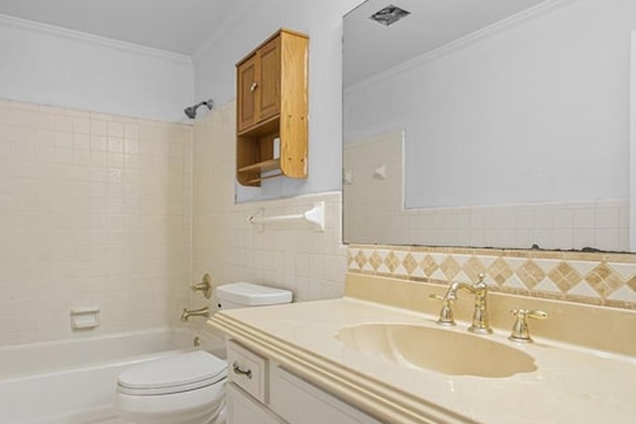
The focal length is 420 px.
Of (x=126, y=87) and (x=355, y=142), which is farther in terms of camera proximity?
(x=126, y=87)

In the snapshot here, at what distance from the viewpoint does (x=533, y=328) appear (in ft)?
3.30

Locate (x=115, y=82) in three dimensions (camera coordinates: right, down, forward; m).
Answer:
(-1.40, -0.89, 2.84)

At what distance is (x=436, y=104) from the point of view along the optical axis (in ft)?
4.34

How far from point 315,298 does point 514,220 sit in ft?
2.99

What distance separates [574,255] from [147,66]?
9.54 feet

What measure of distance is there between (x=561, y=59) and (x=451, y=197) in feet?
1.40

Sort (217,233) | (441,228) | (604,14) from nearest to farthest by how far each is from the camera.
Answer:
1. (604,14)
2. (441,228)
3. (217,233)

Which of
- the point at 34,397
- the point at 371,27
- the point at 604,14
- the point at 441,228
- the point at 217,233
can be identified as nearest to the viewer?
the point at 604,14

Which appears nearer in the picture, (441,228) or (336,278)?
(441,228)

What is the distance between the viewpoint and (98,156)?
2.76m

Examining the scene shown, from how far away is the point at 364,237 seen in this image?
1.54 meters

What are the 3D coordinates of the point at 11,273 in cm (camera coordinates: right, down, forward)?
(-188, 38, 244)

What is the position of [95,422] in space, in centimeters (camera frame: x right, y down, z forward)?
(-119, 112, 211)

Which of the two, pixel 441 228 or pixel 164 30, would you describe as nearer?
pixel 441 228

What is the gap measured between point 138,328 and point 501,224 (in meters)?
2.57

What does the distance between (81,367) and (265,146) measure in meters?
1.53

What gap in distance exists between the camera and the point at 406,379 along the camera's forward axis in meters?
0.70

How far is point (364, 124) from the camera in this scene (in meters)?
1.57

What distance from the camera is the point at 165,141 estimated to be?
3026 mm

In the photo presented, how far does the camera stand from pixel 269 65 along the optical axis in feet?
6.17

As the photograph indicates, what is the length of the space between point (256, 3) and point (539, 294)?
2036mm

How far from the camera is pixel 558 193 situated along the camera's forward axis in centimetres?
101
